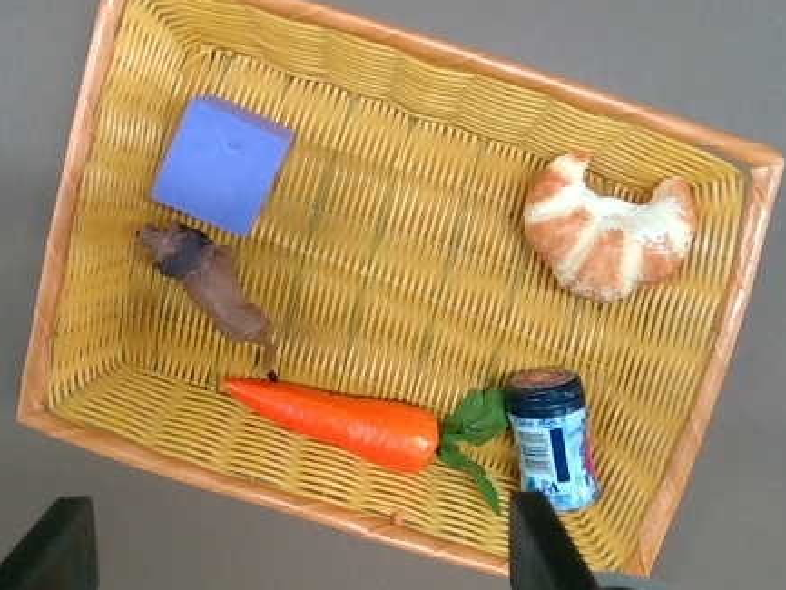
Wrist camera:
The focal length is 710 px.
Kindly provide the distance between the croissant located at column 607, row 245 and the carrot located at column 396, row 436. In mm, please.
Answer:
172 millimetres
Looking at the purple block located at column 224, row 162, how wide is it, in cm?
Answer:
5.9 centimetres
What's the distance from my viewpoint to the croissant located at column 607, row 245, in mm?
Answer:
406 millimetres
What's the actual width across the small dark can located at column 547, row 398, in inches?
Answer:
1.7 inches
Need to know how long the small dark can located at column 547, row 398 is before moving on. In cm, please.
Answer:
8.6 centimetres
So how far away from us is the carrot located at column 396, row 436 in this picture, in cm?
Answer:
43.8 centimetres
